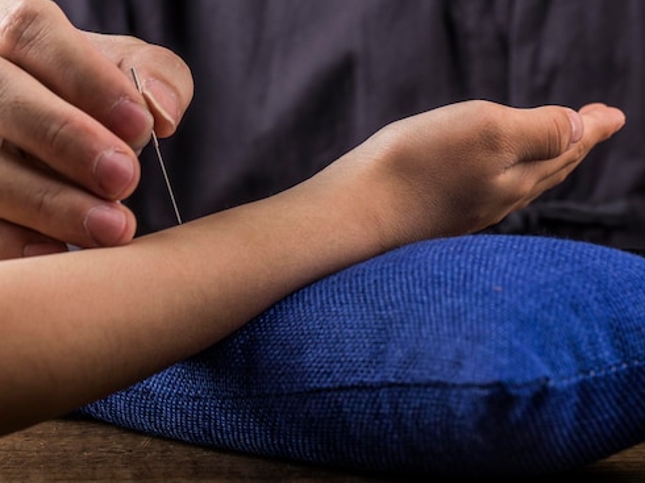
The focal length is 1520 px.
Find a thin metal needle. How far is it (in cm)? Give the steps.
Pixel: (158, 152)
Edges: (132, 67), (179, 223)
Size in the image = sqrt((179 - 132)^2 + (223 - 67)^2) = 163 px
Physical size: about 4.3 cm
Distance from the camera = focal length * physical size / size in the image = 1520 * 4.3 / 163 = 40.1 cm
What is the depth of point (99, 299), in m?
0.333
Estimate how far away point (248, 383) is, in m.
0.346
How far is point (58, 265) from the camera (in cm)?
33.8
